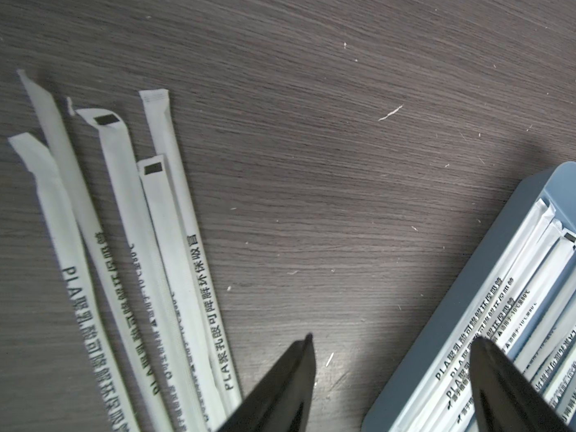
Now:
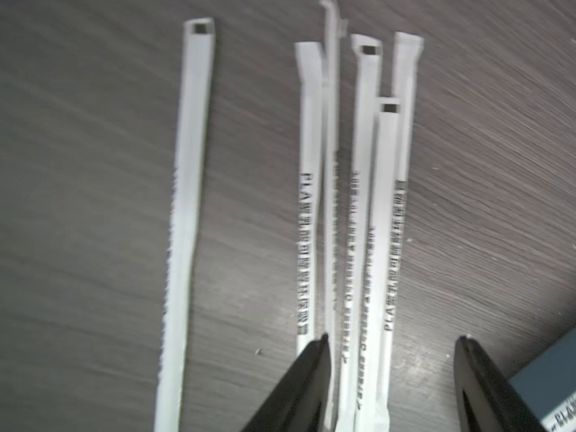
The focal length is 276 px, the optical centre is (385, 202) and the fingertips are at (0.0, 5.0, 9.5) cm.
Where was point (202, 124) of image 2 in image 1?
out of view
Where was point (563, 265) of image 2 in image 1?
[409, 249]
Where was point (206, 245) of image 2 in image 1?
out of view
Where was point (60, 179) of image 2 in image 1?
out of view
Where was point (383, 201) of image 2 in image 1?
[176, 262]
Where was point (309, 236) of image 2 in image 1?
[95, 331]
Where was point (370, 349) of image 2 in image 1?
[214, 416]
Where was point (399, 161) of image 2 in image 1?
[183, 216]
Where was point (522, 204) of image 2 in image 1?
[344, 208]
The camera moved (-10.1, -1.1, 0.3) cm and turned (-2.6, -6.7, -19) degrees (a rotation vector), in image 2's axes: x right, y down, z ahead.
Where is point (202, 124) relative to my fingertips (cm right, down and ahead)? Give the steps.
In image 1: out of view, so can't triangulate
Estimated depth ≈ 14.6 cm
Right of the camera ≈ -9.7 cm
Down from the camera ≈ -3.9 cm
From the fingertips = (right, down, depth) - fingertips = (-9.7, -3.9, 14.6) - (0.0, 5.0, 9.5) = (-9.7, -8.9, 5.1) cm
Between the fingers? no
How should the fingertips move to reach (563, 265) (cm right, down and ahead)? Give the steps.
In image 1: (409, 249)
Lens distortion: small
Without the rotation = (409, 249) rotated by (2.6, 6.7, 19) degrees = (426, 248)
Disparity in x = 426 - 563 = -137 px
Pixels from centre = 426 - 385 = 41 px
Depth = (focal length * move right - pixels from centre * move ahead) / disparity = (276 * (-10.1) - 41 * 0.3) / (-137) = (-2787.6 - 12.3) / (-137) = -2799.9 / (-137) = 20.4 cm
Right of the camera ≈ 13.2 cm
Down from the camera ≈ 4.3 cm
From the fingertips = (right, down, depth) - fingertips = (13.2, 4.3, 20.4) - (0.0, 5.0, 9.5) = (13.2, -0.7, 10.9) cm
Between the fingers? no
